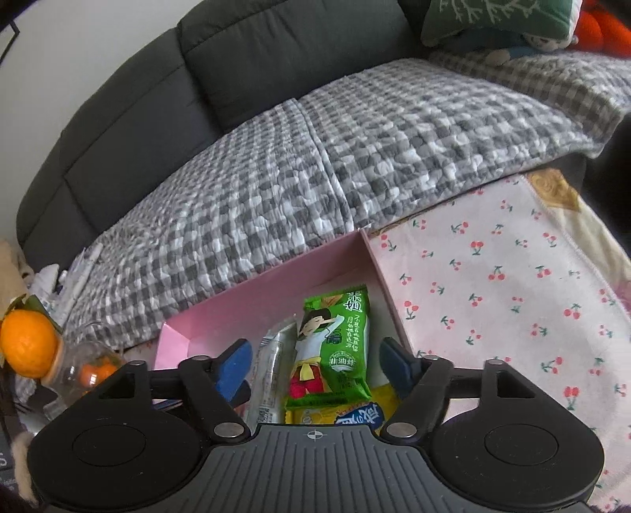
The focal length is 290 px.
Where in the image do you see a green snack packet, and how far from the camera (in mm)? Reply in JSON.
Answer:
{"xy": [335, 343], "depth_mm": 183}

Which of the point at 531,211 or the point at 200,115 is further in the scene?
the point at 200,115

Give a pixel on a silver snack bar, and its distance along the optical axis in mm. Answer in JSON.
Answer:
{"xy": [270, 367], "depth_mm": 226}

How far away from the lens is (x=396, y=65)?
1.693 ft

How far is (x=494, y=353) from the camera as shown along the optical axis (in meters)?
0.181

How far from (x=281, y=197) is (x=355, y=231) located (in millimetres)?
101

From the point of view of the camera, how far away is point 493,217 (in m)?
0.247

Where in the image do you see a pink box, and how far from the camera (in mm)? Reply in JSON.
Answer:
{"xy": [221, 320], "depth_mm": 316}

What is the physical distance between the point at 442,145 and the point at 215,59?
2.071 feet

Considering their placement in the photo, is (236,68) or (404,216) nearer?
(404,216)

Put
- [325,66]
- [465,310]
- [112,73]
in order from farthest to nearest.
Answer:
[112,73] > [325,66] > [465,310]

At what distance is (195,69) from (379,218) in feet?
2.288

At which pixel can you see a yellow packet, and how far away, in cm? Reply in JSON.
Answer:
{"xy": [343, 412], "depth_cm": 18.2}

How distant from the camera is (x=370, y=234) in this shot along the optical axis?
11.46 inches

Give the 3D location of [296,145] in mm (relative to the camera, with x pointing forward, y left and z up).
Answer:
(374, 26, 172)

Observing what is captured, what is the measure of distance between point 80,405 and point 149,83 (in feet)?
2.951

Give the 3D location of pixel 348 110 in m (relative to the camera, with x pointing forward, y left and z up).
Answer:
(0.429, -0.053, 0.265)

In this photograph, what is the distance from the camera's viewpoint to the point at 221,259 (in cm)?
32.2

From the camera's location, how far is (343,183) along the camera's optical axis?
29.6cm

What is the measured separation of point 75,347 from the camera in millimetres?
311

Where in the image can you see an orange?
[28, 343]

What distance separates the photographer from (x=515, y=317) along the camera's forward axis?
0.187m
